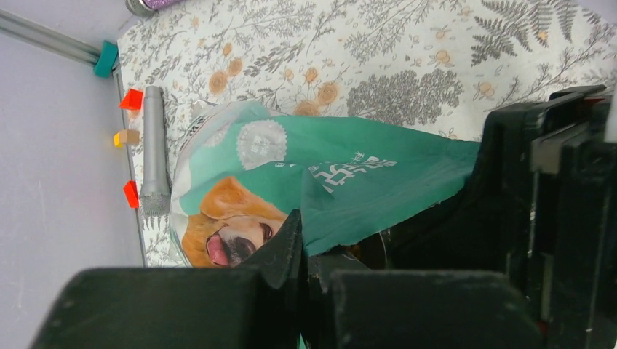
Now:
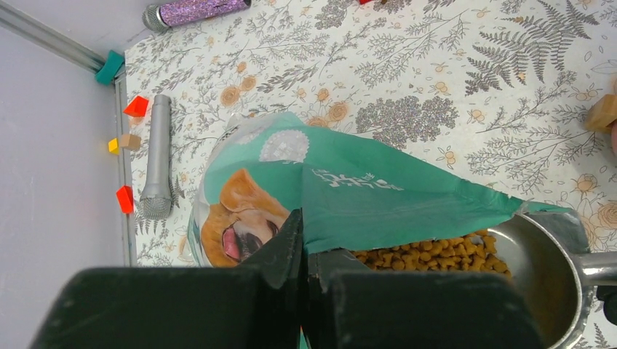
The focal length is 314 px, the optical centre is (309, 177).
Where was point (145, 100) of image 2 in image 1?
[140, 92]
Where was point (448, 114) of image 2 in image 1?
[451, 90]
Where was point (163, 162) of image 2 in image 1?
[159, 157]
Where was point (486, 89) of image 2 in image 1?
[497, 55]
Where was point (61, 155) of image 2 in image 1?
[66, 156]
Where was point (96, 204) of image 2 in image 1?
[106, 200]
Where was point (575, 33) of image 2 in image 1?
out of view
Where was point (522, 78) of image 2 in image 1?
[542, 39]
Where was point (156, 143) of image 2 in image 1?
[150, 138]
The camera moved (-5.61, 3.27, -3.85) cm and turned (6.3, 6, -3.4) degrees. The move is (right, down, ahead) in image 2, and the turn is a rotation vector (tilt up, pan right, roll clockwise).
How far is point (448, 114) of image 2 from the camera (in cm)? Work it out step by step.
In image 1: (451, 90)
Lens distortion: small
Without the rotation = (451, 90) rotated by (-6.3, -6, 3.4) degrees = (414, 136)
Shift in x = 414 - 448 = -34 px
Pixels from centre = 414 - 309 = 105 px
Depth = (focal length * move right - pixels from centre * move ahead) / shift = (314 * (-5.61) - 105 * (-3.85)) / (-34) = (-1761.54 - (-404.25)) / (-34) = -1357.29 / (-34) = 39.9 cm
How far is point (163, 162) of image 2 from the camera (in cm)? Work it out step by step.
In image 1: (159, 157)
Lens distortion: small
Without the rotation = (159, 157) rotated by (-6.3, -6, 3.4) degrees = (117, 181)
Shift in x = 117 - 163 = -46 px
Pixels from centre = 117 - 309 = -192 px
Depth = (focal length * move right - pixels from centre * move ahead) / shift = (314 * (-5.61) - (-192) * (-3.85)) / (-46) = (-1761.54 - 739.2) / (-46) = -2500.74 / (-46) = 54.4 cm
